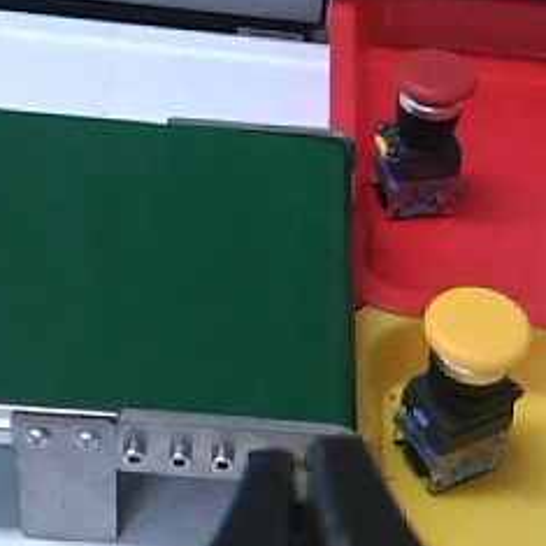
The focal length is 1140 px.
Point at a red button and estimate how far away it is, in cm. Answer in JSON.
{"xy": [433, 75], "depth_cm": 50.2}
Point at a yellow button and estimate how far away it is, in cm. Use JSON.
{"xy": [479, 331], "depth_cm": 39.4}
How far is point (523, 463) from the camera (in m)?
0.45
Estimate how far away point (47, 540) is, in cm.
40.6
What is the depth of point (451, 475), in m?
0.43
